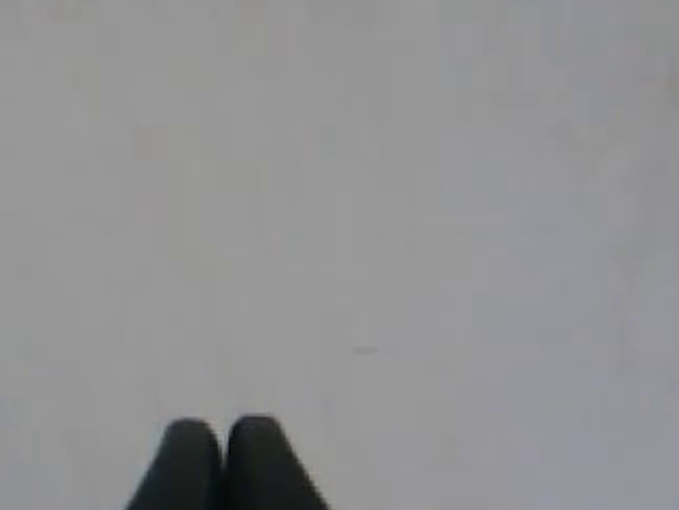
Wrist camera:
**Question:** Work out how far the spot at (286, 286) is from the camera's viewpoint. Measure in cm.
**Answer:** 20.0

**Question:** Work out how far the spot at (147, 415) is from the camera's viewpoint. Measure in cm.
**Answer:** 21.2

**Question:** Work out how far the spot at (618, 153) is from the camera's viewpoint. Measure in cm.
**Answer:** 18.6

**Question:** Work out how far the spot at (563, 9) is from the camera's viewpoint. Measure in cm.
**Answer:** 18.0

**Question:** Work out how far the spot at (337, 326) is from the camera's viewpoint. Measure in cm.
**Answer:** 20.2

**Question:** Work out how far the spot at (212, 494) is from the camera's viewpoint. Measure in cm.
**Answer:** 9.7

